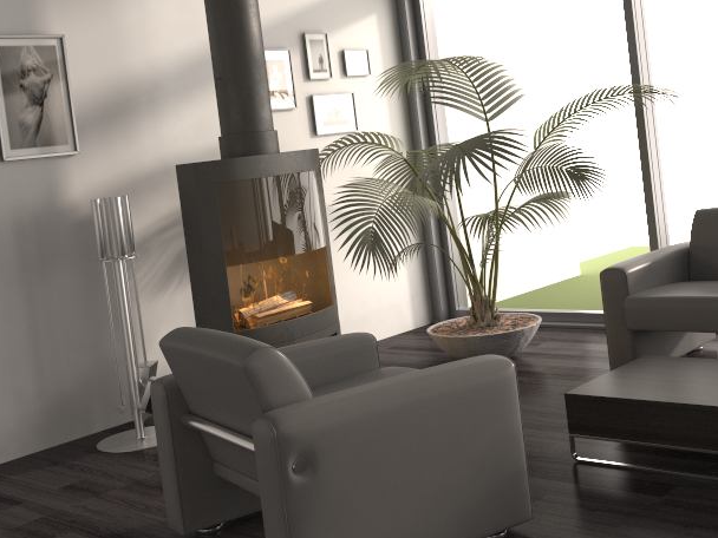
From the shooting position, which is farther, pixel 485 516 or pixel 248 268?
pixel 248 268

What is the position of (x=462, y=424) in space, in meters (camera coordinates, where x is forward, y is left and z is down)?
(3.07, -0.30, 0.45)

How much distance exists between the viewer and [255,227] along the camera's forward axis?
4964 mm

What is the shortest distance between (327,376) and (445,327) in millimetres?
2053

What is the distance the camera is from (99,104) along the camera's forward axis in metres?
5.17

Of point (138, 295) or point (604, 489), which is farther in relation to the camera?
point (138, 295)

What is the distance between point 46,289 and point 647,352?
2.81m

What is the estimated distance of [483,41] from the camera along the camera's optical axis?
292 inches

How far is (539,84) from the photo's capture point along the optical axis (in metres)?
7.92

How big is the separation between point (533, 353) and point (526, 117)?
8.74 ft

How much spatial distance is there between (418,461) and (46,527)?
5.24 ft

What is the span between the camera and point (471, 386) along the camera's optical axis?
10.1 feet

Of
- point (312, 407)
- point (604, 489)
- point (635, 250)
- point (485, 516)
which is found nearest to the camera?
point (312, 407)

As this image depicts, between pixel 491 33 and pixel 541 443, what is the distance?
4167 mm

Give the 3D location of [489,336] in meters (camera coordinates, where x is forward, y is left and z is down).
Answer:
(5.38, -0.67, 0.34)

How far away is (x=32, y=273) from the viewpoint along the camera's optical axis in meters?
4.92

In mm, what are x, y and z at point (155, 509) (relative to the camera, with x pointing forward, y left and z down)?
(3911, 738, 868)

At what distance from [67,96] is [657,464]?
317 cm

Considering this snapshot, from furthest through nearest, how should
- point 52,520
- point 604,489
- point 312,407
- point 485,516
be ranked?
point 52,520
point 604,489
point 485,516
point 312,407

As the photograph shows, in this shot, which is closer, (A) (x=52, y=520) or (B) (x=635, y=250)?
(A) (x=52, y=520)

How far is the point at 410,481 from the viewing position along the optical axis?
2979mm

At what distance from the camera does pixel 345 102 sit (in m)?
6.39

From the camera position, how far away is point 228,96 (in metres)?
5.03
